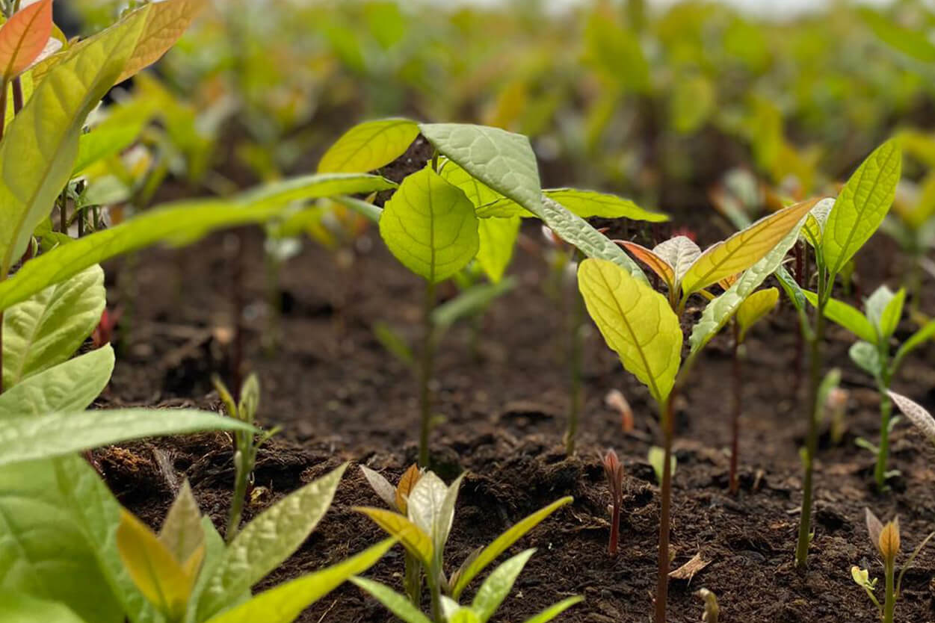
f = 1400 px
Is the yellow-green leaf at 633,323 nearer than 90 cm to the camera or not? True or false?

true

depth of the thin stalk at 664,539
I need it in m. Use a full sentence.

The depth of the thin stalk at 664,539 is 0.59 m.

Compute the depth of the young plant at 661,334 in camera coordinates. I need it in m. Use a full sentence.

The camera is separated from the young plant at 661,334 by 0.56 m.

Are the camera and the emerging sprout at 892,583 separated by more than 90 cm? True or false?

false

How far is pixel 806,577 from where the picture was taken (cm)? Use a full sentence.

The depth of pixel 806,577 is 68 cm.

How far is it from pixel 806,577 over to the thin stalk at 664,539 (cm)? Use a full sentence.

Between pixel 806,577 and the thin stalk at 664,539, the distance is 12 cm.

